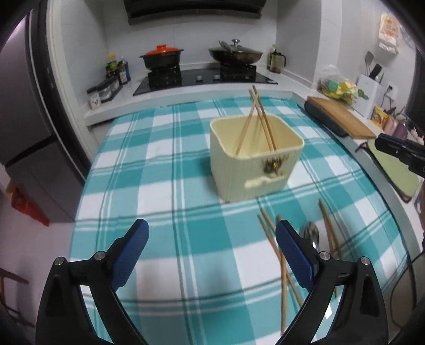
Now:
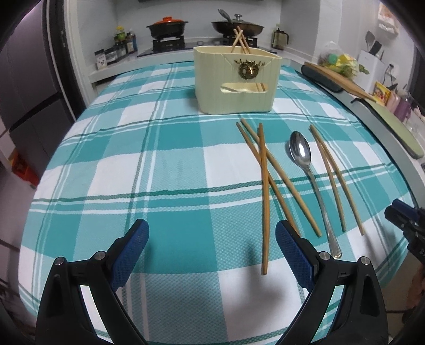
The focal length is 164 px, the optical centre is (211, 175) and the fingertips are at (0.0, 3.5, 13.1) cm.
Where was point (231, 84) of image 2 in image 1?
[254, 179]
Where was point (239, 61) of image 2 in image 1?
[266, 161]
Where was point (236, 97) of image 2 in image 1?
[257, 187]
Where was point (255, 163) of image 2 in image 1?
[276, 261]
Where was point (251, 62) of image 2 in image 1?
[277, 159]
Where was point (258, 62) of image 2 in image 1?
[282, 156]
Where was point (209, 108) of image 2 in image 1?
[230, 197]
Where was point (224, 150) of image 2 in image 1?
[250, 250]
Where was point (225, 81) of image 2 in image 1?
[249, 178]
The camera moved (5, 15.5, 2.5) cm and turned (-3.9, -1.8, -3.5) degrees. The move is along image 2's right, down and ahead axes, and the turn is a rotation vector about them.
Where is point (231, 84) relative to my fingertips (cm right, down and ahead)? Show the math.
Match in image 1: (254, 179)
Lens distortion: too large to triangulate
Depth by eye ~ 27.0 cm
Right of the camera ~ 3.7 cm
Down from the camera ~ -17.0 cm
From the fingertips = (right, down, depth) - fingertips = (3.7, -17.0, 27.0) - (0.0, 3.5, 13.1) = (3.7, -20.5, 13.9) cm
Between the fingers? no
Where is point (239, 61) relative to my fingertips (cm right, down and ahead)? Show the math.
Match in image 1: (266, 161)
Lens distortion: too large to triangulate
Depth by eye ~ 22.3 cm
Right of the camera ~ 4.8 cm
Down from the camera ~ -19.1 cm
From the fingertips = (right, down, depth) - fingertips = (4.8, -19.1, 22.3) - (0.0, 3.5, 13.1) = (4.8, -22.6, 9.2) cm
Between the fingers? no
